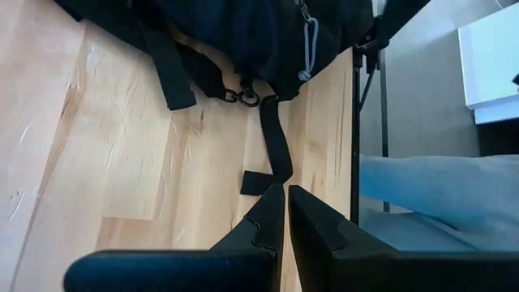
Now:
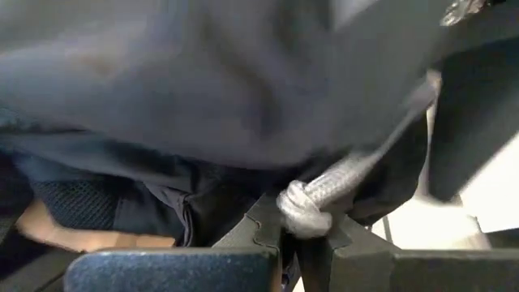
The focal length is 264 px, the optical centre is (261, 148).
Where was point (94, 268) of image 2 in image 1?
on the gripper
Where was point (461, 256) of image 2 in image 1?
on the gripper
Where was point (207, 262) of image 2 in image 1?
on the gripper
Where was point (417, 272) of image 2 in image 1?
on the gripper
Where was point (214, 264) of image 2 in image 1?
on the gripper
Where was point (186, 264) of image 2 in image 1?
on the gripper
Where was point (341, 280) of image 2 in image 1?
on the gripper
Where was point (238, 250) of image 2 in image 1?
on the gripper
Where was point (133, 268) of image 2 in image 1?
on the gripper
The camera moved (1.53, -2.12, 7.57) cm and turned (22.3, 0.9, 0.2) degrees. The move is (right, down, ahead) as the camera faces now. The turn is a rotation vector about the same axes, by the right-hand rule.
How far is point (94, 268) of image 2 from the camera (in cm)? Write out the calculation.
Same point in image 1: it moves with the camera, so can't triangulate
Estimated depth ≈ 3.3 cm
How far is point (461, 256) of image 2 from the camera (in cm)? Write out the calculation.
Same point in image 1: it moves with the camera, so can't triangulate
Estimated depth ≈ 3.5 cm
